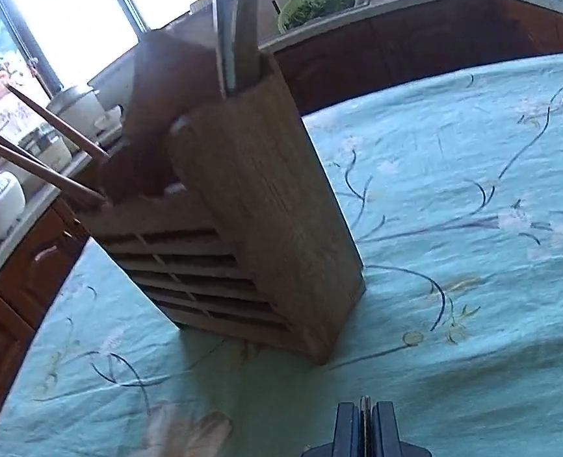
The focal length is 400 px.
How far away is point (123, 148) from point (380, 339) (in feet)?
0.550

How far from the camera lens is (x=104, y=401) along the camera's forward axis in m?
0.272

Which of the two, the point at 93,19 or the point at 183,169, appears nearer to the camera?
the point at 183,169

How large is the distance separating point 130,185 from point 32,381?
0.331 metres

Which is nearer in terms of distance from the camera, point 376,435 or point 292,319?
point 376,435

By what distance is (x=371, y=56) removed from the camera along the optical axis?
1.124 metres

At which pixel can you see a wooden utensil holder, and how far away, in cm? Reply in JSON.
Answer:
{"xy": [235, 230], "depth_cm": 16.3}

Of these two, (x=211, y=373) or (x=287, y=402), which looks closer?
(x=287, y=402)

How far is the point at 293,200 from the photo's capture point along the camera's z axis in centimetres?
18.1

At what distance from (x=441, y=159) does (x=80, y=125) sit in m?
1.777

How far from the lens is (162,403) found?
23.9 cm

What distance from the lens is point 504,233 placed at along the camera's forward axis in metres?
0.211

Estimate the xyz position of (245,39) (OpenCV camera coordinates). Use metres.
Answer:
(-0.018, -0.080, 0.155)

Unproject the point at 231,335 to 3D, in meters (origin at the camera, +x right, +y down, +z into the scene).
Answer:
(-0.034, 0.069, 0.256)

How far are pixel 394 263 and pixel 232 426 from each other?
0.135 metres

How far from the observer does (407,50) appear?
3.563 ft

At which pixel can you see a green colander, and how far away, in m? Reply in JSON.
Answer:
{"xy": [319, 2], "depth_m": 1.305}

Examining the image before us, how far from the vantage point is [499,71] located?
0.399m

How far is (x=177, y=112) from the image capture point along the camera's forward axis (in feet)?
0.701
